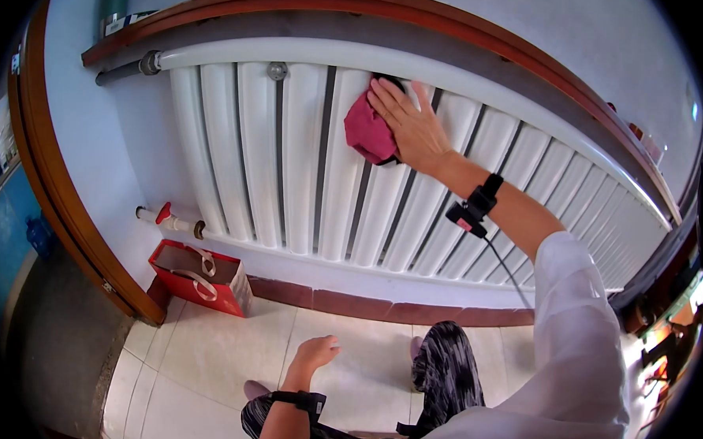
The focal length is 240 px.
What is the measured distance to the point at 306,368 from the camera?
365 mm

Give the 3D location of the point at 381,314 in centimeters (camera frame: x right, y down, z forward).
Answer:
(12.1, 37.7, 91.3)

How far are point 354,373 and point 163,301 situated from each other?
84.6cm

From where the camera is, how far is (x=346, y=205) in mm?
502

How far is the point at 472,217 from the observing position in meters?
0.33

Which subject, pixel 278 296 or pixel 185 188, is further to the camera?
pixel 278 296

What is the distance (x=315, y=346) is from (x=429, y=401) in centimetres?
30.5

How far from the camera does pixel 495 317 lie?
3.062 feet

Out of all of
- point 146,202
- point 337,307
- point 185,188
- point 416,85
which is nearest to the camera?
point 416,85

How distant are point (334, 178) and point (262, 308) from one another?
734 millimetres

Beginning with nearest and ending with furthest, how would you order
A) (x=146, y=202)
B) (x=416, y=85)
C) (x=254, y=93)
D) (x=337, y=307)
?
(x=416, y=85) → (x=254, y=93) → (x=146, y=202) → (x=337, y=307)

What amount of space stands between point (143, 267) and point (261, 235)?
55.9cm

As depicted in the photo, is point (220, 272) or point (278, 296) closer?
point (220, 272)

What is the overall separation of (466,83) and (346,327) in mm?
917

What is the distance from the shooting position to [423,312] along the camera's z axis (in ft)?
3.00

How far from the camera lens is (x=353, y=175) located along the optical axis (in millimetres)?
449

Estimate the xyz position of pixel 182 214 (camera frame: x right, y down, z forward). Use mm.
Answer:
(-546, -13, 650)

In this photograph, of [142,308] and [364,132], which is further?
[142,308]

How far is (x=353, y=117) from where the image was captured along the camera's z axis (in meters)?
0.33

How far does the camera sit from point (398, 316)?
937 mm

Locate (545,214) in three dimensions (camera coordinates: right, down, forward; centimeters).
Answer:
(26.5, -0.5, 25.3)

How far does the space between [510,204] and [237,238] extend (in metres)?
0.64

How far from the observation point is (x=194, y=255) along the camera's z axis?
2.494 ft
